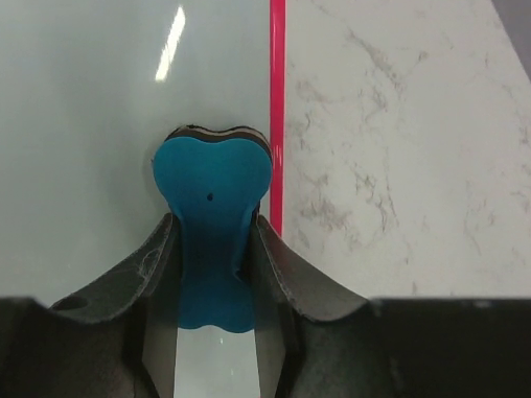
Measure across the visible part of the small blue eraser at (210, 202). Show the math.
Real span ≈ 6.8 cm
Opposite edges: (208, 324), (212, 130)
Span in the image = √((212 - 208)² + (324 - 130)²) = 194 px
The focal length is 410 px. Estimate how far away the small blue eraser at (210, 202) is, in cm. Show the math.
Distance from the camera = focal length × real span / span in the image = 410 × 6.8 / 194 = 14.4 cm
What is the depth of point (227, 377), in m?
0.251
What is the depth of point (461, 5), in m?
0.411
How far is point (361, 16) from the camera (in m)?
0.377
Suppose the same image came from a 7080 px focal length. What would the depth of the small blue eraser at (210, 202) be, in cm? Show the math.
Distance from the camera = focal length × real span / span in the image = 7080 × 6.8 / 194 = 248.2 cm
